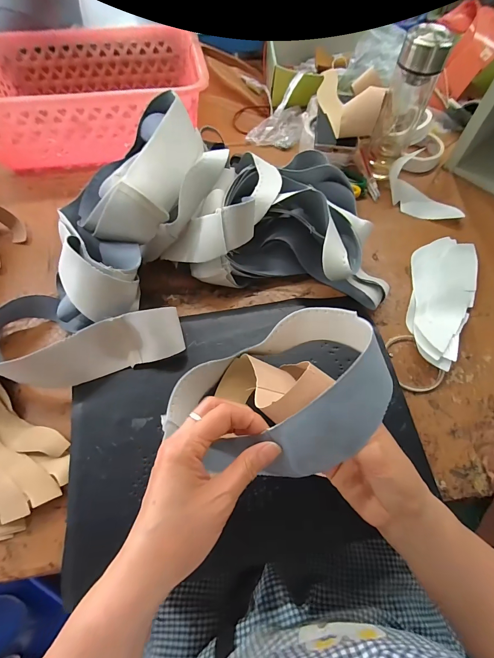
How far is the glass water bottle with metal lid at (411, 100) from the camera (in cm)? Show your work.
Edge pixels: (437, 23), (372, 177)
True size ≈ 28.3 cm
Size in pixels = √((437 - 372)² + (177 - 23)²) = 167 px
Focal length ≈ 310 px
Depth = focal length × true size / size in pixels = 310 × 28.3 / 167 = 52.5 cm
